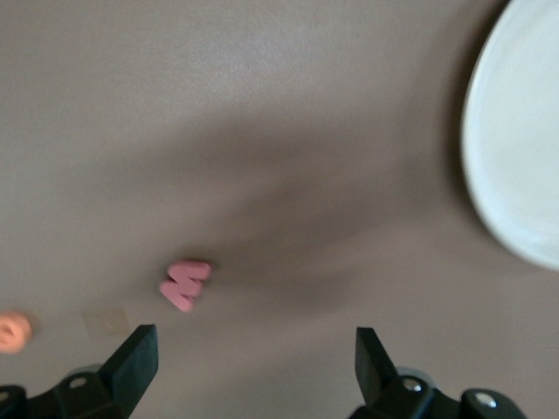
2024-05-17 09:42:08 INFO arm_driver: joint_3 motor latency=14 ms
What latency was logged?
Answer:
14 ms
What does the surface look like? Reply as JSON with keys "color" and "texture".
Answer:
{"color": "greyish beige", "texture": "smooth"}
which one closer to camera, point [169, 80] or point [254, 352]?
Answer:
point [169, 80]
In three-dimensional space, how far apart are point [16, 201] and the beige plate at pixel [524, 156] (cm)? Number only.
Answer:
31.9
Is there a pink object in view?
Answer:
Yes, there is.
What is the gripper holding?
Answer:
Nothing
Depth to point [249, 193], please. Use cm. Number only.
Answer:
21.4
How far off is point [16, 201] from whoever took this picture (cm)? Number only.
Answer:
20.7
